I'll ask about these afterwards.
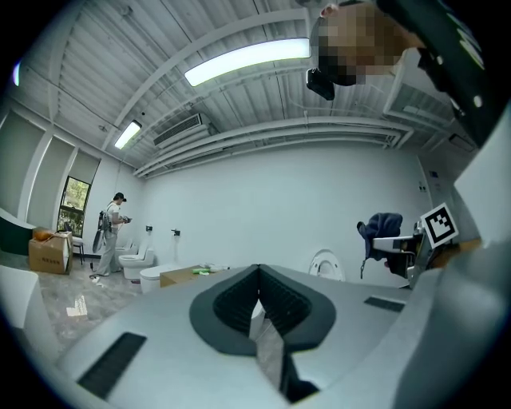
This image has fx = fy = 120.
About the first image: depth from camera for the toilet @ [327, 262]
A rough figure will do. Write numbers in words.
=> one hundred eighteen centimetres
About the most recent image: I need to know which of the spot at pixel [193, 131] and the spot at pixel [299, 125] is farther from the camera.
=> the spot at pixel [193, 131]
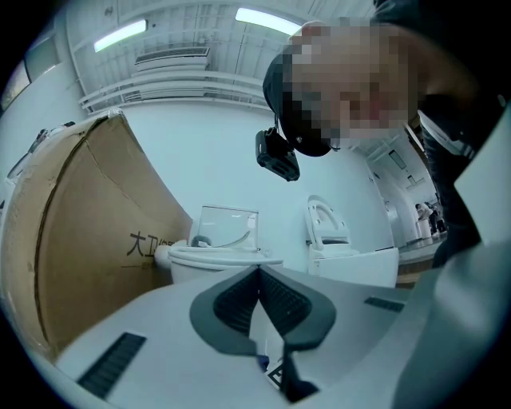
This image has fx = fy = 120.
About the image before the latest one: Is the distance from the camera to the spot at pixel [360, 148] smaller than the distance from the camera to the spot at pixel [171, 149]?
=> yep
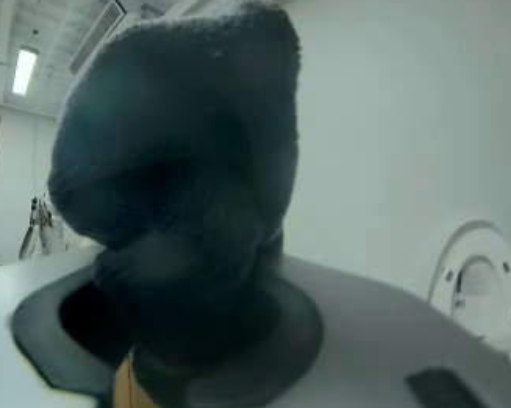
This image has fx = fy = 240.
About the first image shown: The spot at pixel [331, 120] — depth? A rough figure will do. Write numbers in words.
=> one hundred sixteen centimetres
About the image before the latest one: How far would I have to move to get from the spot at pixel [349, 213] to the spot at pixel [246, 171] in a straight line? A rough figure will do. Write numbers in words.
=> one hundred thirty-eight centimetres
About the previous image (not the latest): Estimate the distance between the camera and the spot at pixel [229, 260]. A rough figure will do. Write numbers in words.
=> twenty-one centimetres
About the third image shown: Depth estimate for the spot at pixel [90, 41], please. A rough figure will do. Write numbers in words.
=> one hundred thirty-seven centimetres
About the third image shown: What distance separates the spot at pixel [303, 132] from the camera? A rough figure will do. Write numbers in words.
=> one hundred thirty-one centimetres
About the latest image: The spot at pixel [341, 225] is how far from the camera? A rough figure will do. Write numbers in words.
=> one hundred twenty-four centimetres
